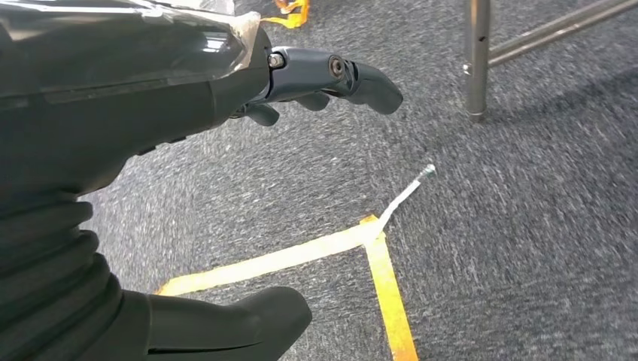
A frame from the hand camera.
Give a pixel on the carpet, and its distance along the optical axis in cm. Write "None" for anything that's not in the picture. (527, 226), 51.6 cm
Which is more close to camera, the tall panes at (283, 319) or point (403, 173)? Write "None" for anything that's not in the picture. None
Depth reading at point (552, 51)? 60.9 cm.
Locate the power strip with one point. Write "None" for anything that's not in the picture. None
